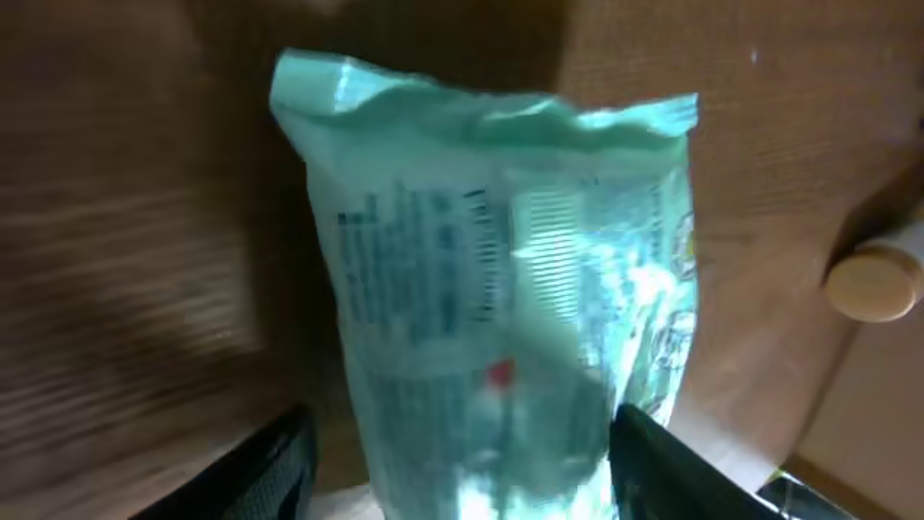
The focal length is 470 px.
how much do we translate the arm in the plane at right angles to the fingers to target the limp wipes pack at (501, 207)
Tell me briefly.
1 centimetre to the right and 5 centimetres up.
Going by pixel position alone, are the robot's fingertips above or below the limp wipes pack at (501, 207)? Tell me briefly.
In the picture, the robot's fingertips are below the limp wipes pack at (501, 207).
